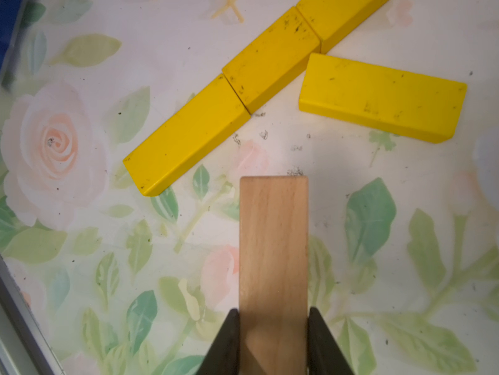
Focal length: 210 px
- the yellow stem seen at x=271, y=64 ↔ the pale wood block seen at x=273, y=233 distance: 103 millimeters.
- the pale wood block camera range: 89 millimeters.
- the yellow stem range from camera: 134 millimeters.
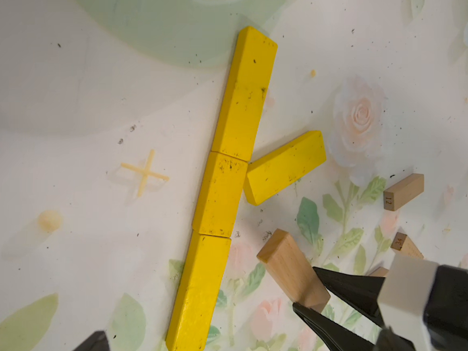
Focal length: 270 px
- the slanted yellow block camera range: 239 millimeters.
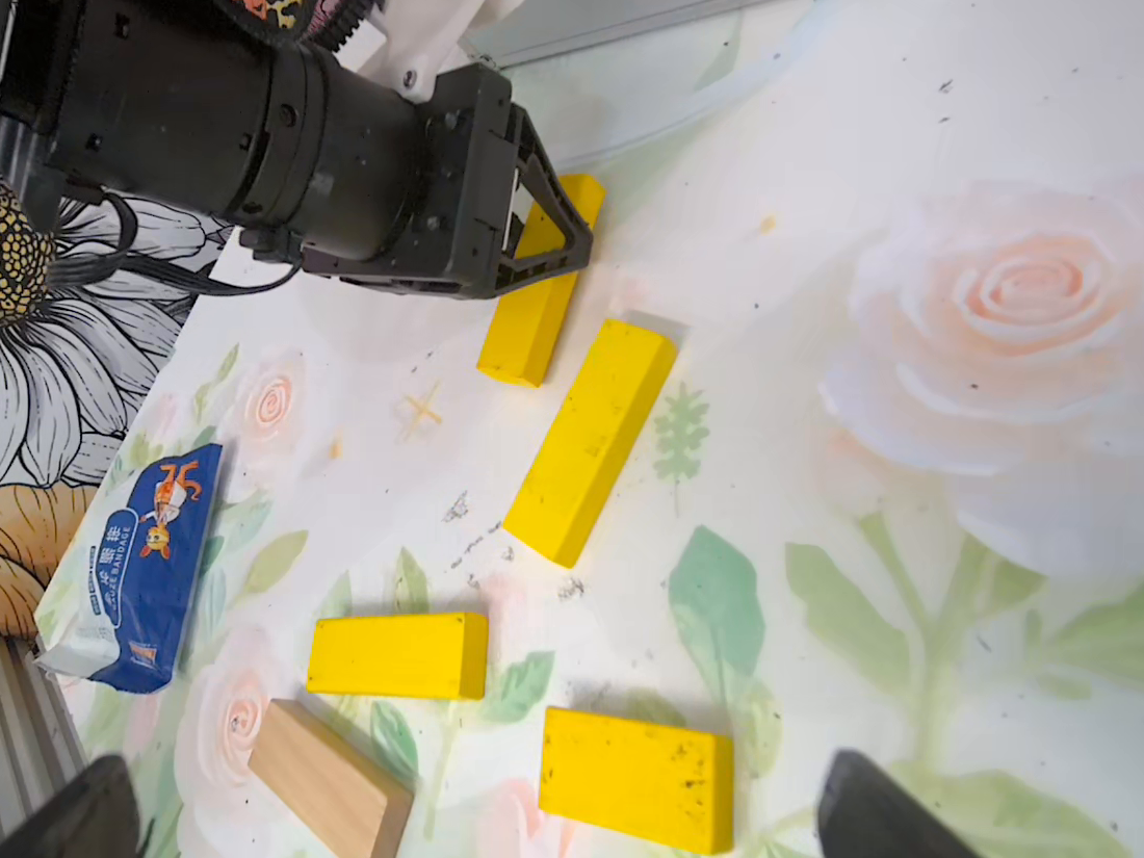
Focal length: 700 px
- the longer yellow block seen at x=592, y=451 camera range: 272 millimeters.
